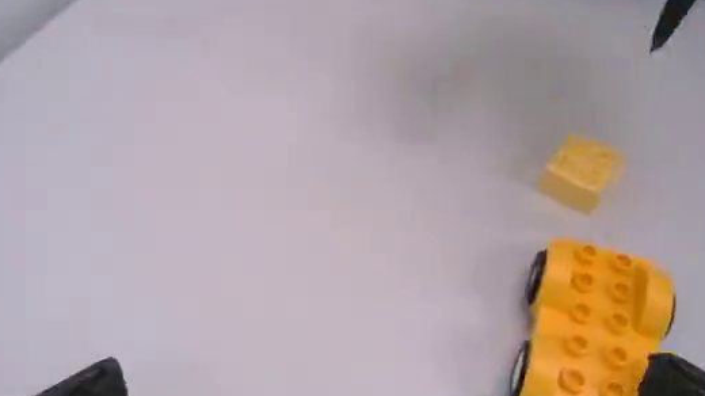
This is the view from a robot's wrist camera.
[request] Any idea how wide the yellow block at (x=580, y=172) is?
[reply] around 3.4 centimeters
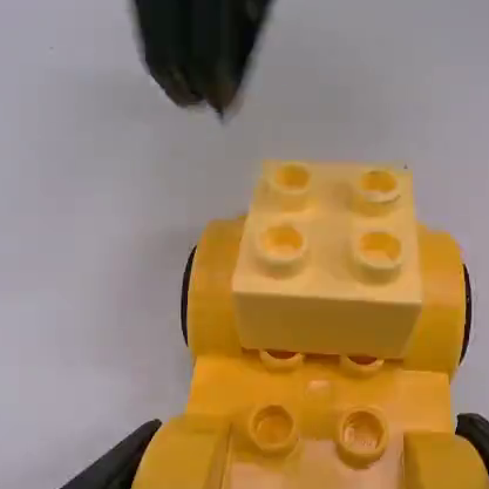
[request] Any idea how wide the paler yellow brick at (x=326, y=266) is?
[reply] around 3.2 centimeters
